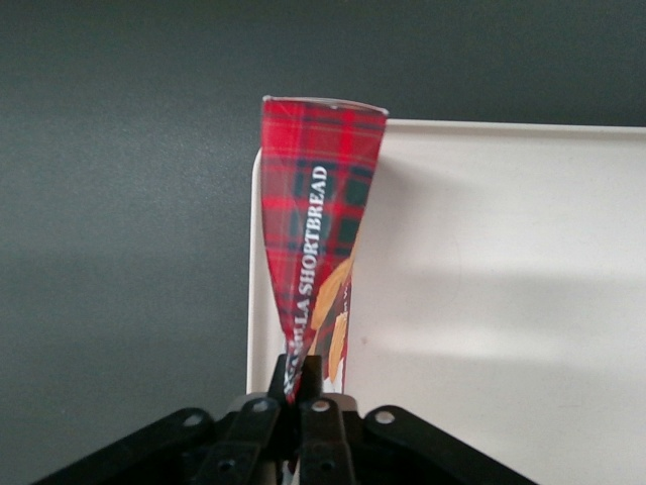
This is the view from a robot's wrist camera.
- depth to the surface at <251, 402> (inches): 4.8
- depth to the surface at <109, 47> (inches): 9.2
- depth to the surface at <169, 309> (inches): 9.6
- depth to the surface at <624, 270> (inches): 8.7
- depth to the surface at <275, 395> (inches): 5.1
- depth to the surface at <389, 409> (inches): 4.4
